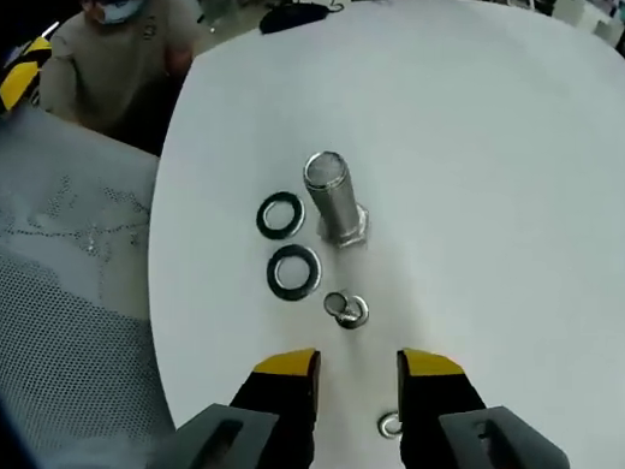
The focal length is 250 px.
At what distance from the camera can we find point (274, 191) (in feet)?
0.601

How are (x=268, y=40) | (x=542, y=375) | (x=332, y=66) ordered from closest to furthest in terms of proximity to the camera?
(x=542, y=375), (x=332, y=66), (x=268, y=40)

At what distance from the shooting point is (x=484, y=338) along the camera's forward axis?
4.43 inches

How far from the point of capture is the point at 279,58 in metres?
0.263

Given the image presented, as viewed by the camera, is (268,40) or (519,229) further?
(268,40)

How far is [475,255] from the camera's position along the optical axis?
131 millimetres

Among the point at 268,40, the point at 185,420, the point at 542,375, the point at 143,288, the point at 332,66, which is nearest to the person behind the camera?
the point at 542,375

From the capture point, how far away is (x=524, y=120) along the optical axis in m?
0.153

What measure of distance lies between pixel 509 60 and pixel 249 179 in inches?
13.07

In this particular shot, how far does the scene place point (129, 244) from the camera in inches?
8.20

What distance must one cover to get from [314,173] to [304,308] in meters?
0.083

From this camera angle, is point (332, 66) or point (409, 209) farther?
point (332, 66)

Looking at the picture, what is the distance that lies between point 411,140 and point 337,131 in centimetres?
5.9

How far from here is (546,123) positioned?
146mm

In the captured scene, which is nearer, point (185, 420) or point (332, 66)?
point (185, 420)

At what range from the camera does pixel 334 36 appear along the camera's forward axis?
0.850 ft

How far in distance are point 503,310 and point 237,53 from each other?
0.441 meters

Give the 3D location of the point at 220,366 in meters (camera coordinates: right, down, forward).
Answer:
(-0.065, 0.087, 0.147)

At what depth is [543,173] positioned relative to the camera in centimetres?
13.3

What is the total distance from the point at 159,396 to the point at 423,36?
0.488 meters

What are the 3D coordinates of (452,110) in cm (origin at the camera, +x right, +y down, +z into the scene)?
(11.5, -10.8, 17.3)

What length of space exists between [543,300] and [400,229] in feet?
0.359

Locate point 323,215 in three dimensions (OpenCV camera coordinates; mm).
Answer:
(6, -9, 126)
